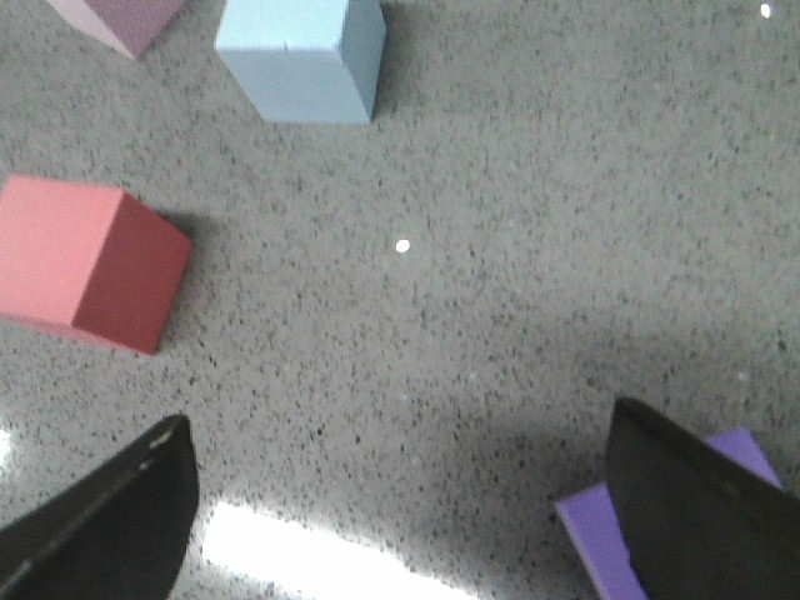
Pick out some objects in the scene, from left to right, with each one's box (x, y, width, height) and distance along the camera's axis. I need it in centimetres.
- pink block: [0, 175, 192, 179]; 25.6 cm
- light blue block: [216, 0, 170, 124]; 27.8 cm
- purple block: [556, 429, 226, 171]; 19.0 cm

